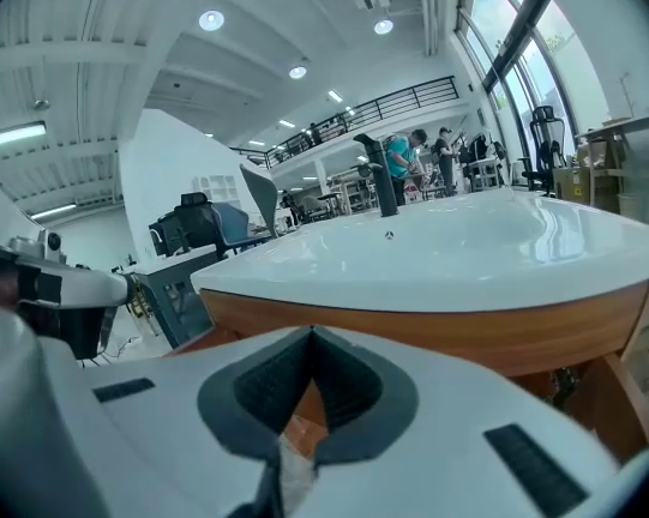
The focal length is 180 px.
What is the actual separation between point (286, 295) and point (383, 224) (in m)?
0.299

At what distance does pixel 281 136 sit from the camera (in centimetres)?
647.4

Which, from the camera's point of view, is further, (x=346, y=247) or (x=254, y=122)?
(x=254, y=122)

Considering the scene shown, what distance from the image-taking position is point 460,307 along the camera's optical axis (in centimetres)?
10.3

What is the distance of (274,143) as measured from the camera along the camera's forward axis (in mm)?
6814

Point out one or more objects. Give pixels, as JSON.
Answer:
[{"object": "basin", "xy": [469, 253]}]

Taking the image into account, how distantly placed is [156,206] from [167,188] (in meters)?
0.473

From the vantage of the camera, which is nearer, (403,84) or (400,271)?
(400,271)

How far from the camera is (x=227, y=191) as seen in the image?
3681mm

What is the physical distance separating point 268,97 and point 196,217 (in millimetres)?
6600

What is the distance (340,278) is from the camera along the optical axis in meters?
0.143

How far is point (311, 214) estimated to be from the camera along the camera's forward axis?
11.429 ft

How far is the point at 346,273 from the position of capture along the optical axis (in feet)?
0.494

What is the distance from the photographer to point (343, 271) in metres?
0.157

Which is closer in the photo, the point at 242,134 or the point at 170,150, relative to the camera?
the point at 170,150

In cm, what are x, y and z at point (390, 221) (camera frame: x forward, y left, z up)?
(39.0, -14.9, 8.3)

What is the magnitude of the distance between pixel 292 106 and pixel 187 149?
178.84 inches

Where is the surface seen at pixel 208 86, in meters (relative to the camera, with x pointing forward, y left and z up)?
(3.665, 3.753, 5.543)
